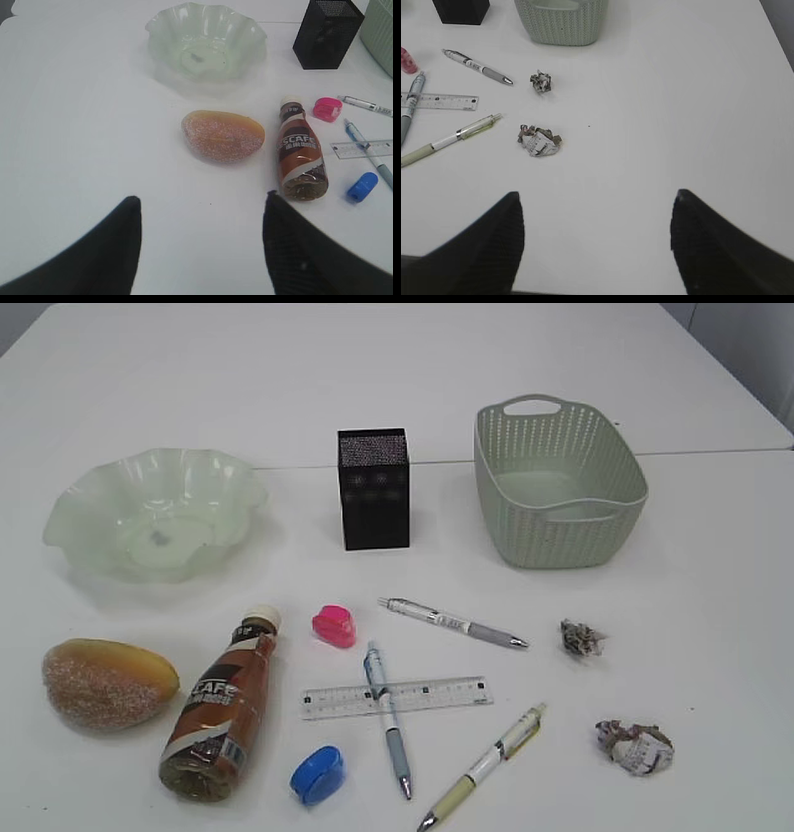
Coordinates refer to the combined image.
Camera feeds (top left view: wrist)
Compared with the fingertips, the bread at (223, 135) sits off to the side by 30 millimetres to the right.
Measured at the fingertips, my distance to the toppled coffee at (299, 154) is 291 millimetres.
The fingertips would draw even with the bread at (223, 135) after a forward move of 263 millimetres.
